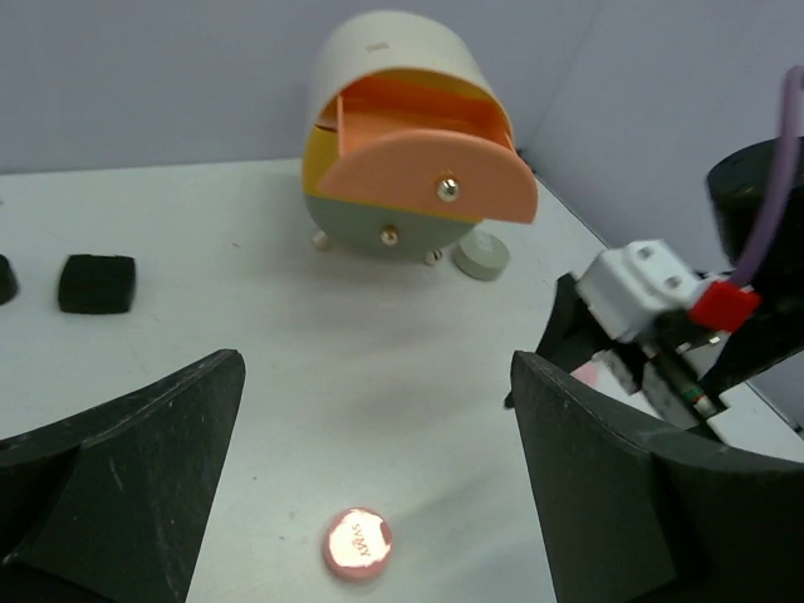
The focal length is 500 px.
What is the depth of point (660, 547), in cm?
6.7
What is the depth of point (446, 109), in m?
0.53
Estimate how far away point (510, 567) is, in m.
0.43
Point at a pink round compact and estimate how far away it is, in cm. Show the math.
Pixel: (358, 534)
Opposite edges: (324, 544), (391, 544)
Span in pixels = 391 - 324 = 67 px
Physical span ≈ 5.5 cm
Distance from the camera = focal length × physical span / span in pixels = 500 × 5.5 / 67 = 41.0 cm
